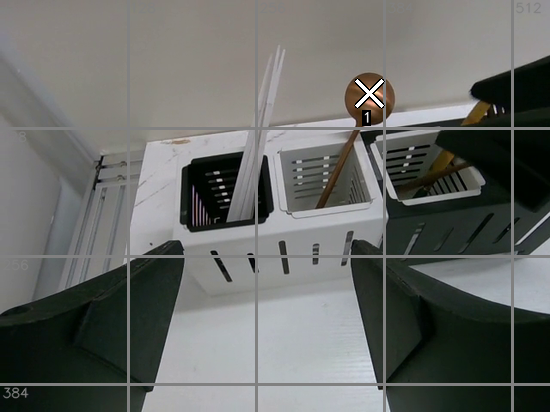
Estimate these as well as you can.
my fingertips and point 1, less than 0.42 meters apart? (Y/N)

Y

